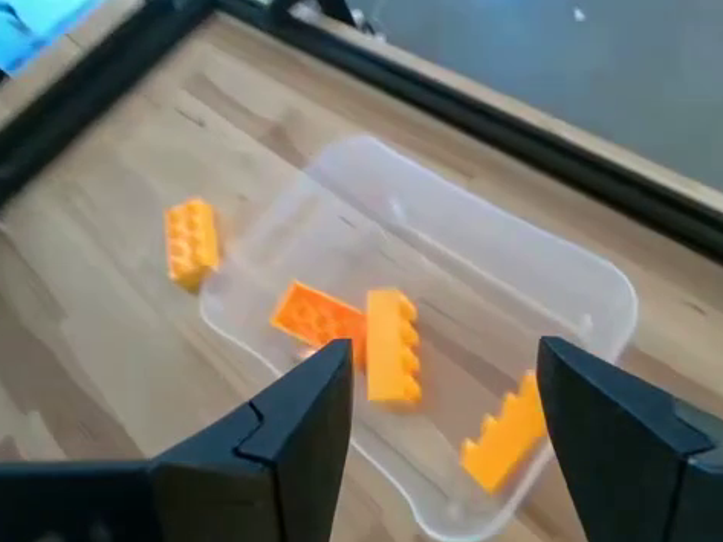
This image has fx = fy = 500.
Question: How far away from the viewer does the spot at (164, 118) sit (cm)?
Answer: 49.2 centimetres

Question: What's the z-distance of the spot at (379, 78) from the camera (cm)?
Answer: 41.8 centimetres

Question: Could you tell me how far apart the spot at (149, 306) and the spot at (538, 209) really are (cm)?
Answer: 29.9 centimetres

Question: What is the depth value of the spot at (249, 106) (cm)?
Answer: 46.2 centimetres

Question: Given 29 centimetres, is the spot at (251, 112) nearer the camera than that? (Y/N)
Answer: N

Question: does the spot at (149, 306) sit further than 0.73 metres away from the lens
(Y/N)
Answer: N

